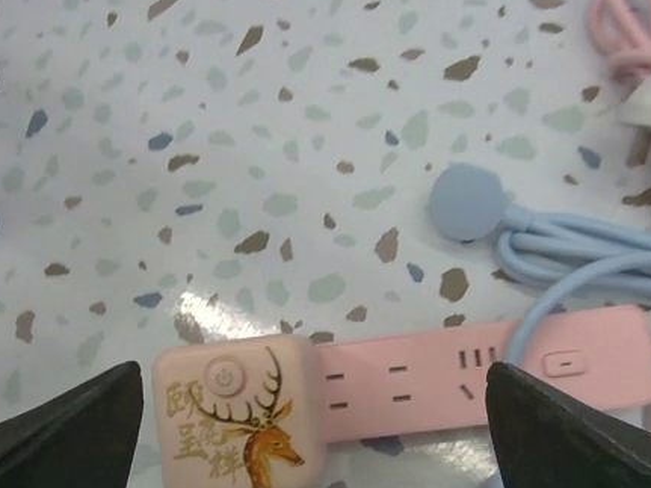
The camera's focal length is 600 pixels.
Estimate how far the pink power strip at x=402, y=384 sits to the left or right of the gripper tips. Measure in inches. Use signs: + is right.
1.5
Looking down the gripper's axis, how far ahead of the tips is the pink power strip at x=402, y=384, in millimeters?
59
